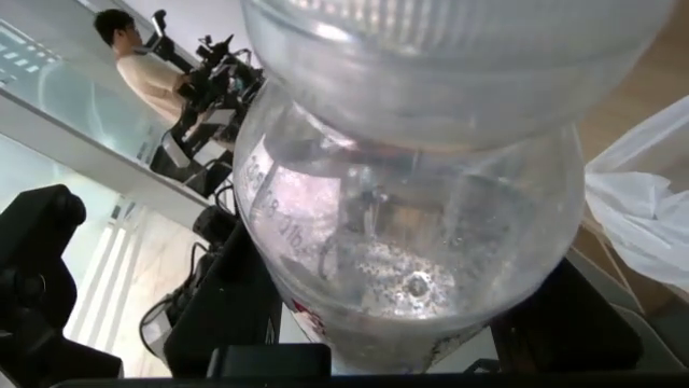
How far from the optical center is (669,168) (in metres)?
0.427

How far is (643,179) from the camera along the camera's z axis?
16.77 inches

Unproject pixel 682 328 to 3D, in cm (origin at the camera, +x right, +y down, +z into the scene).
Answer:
(89.2, 35.4, 91.6)

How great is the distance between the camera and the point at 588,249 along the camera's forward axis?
1.075 m

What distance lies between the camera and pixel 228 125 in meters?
1.543

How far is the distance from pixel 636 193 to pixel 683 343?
810 millimetres

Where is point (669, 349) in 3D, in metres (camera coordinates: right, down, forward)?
(0.855, 0.410, 0.913)

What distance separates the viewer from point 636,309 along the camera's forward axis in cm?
95.7

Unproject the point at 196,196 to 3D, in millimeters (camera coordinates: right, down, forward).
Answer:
(-1272, 29, 3048)

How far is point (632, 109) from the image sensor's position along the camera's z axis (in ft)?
1.918

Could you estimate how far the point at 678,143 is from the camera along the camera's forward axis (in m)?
0.418

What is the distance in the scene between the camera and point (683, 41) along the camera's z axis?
58.7 cm

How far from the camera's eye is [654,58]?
0.602 m
